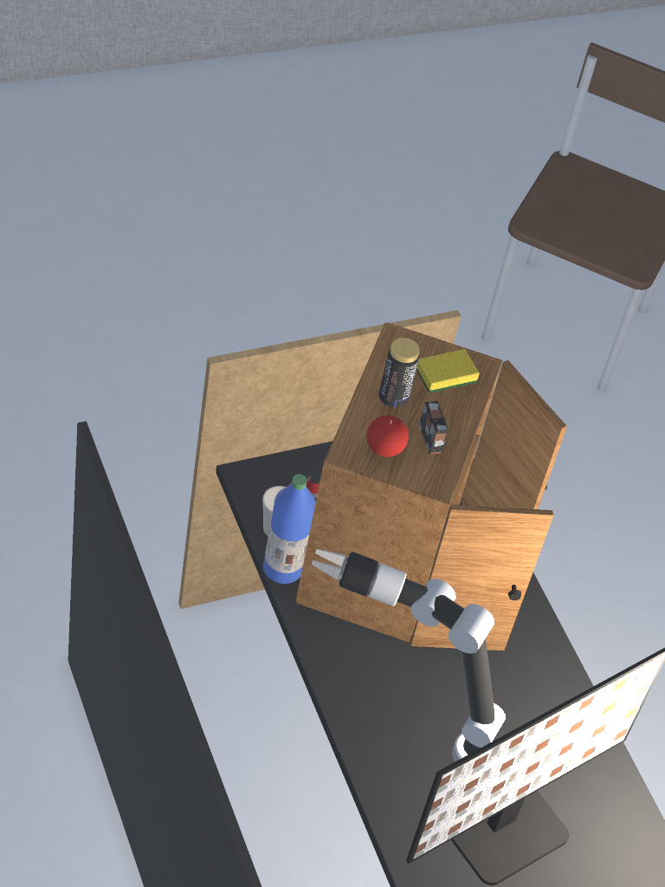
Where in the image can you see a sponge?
[447,371]

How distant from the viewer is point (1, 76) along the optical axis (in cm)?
599.8

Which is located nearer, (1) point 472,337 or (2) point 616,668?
(2) point 616,668

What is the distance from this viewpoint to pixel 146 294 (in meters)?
5.495

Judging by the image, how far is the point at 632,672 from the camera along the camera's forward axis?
3441mm

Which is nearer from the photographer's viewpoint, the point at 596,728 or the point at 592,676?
the point at 596,728

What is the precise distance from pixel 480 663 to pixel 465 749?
0.290 m

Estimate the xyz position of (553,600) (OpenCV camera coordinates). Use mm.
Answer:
(597, 424, 4966)

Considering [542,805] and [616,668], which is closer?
[542,805]

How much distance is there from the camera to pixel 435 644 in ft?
12.998

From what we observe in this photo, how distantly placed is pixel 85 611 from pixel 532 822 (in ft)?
3.910

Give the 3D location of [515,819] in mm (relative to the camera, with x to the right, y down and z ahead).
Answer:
(370, 760, 3715)

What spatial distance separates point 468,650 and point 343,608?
0.501 metres

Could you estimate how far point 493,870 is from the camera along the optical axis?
3.640m

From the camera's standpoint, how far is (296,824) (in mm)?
4435

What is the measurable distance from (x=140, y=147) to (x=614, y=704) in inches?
119.13

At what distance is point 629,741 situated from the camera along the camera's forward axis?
4.711 meters

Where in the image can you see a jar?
[399,372]

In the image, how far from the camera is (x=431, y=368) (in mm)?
3793
